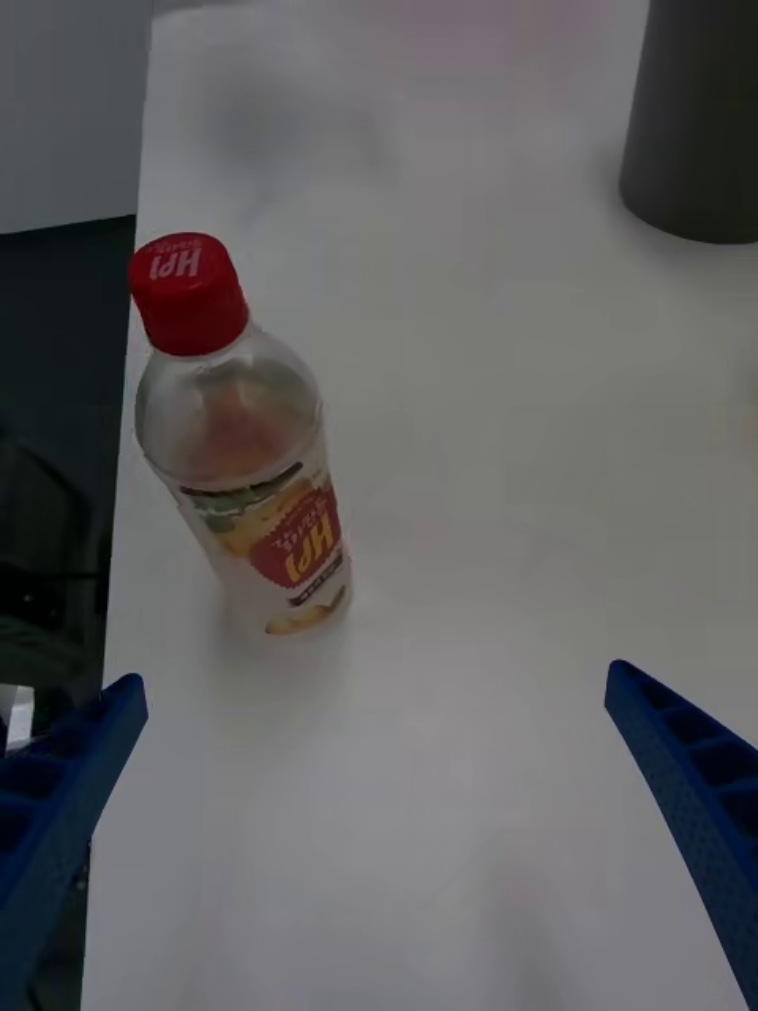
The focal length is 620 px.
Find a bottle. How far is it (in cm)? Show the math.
Position in the image: (237, 451)
Endpoints: (161, 479), (315, 385)
Apparent size = √((315 − 161)² + (479 − 385)²) = 180 px
Actual size ≈ 6.2 cm
Distance from the camera = focal length × actual size ÷ apparent size = 620 × 6.2 ÷ 180 = 21.4 cm
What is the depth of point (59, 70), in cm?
149.3
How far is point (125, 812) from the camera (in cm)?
27.8
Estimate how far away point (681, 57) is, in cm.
42.2
